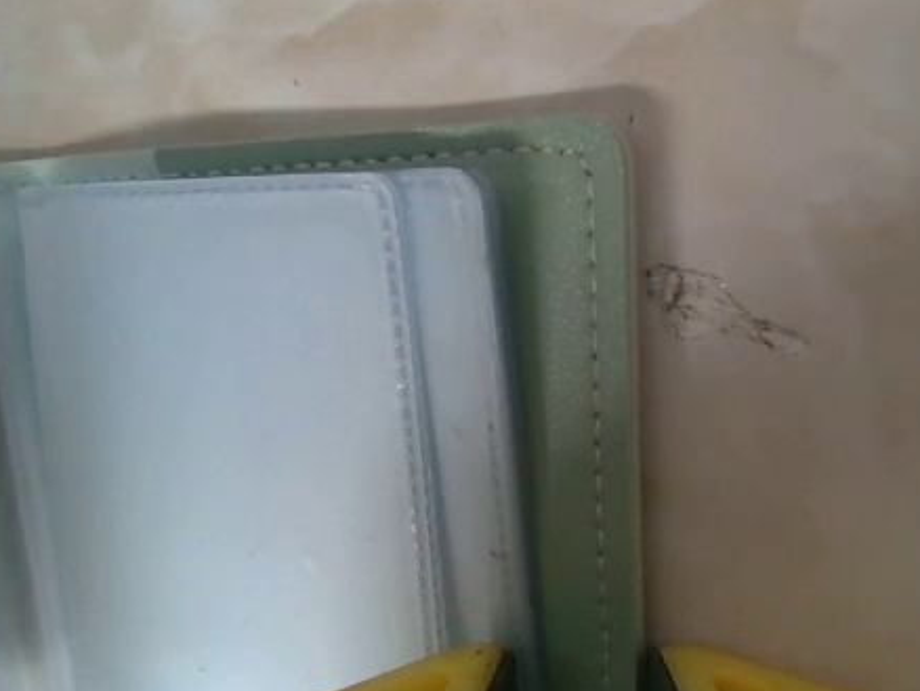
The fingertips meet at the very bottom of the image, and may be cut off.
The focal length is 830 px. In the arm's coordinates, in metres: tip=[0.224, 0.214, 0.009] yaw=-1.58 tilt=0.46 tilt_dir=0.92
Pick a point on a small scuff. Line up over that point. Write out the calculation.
Small scuff: pixel (698, 307)
Spot straight below the gripper: (585, 682)
Offset right in the image ≈ 0.012 m
Offset up in the image ≈ 0.042 m
Image right, in the arm's axes = (cos(yaw), sin(yaw)) = (cos(-1.58), sin(-1.58)) = (-0.009, -1.000)
Image up, in the arm's axes = (-sin(yaw), cos(yaw)) = (1.000, -0.009)
Move = offset right · image right + offset up · image up = 0.012 · (-0.009, -1.000) + 0.042 · (1.000, -0.009) = (0.042, -0.012) m
New position = tip + move = (0.224, 0.214) + (0.042, -0.012) = (0.266, 0.202) m
Distance to move = √(0.042² + (-0.012)²) = 0.044 m
Lined up before moving (within 0.02 m)? 0.044 ≥ 0.02, so no
